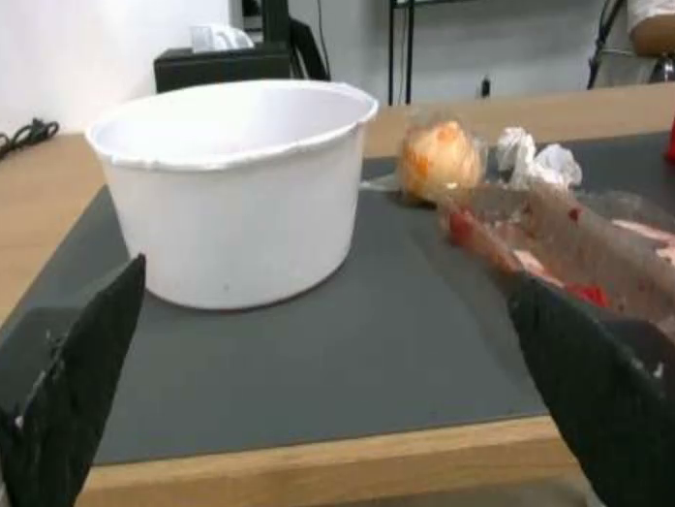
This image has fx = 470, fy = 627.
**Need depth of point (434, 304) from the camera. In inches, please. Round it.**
approximately 14 inches

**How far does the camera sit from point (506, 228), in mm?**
approximately 427 millimeters

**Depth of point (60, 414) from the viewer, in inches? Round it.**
approximately 3 inches

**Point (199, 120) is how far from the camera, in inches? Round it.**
approximately 19 inches

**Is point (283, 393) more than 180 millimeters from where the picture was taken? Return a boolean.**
true

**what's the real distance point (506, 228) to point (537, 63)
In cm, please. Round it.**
approximately 301 centimeters

